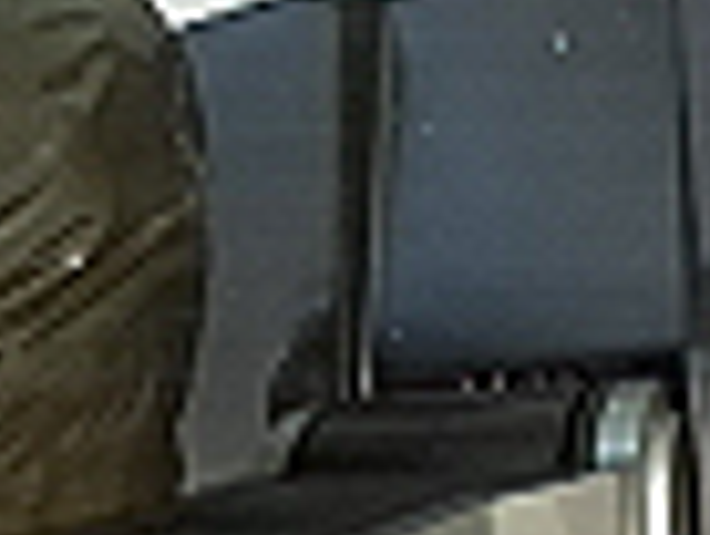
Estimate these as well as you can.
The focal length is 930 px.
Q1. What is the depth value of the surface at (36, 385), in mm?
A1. 283 millimeters

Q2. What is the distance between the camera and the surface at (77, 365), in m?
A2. 0.289 meters

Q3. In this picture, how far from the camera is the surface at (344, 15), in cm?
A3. 54.4 centimeters

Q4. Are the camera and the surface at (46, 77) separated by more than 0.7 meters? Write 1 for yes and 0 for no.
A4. 0

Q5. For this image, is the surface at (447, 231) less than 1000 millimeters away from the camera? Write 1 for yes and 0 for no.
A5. 1

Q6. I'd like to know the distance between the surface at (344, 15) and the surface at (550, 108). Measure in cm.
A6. 13.0 centimeters

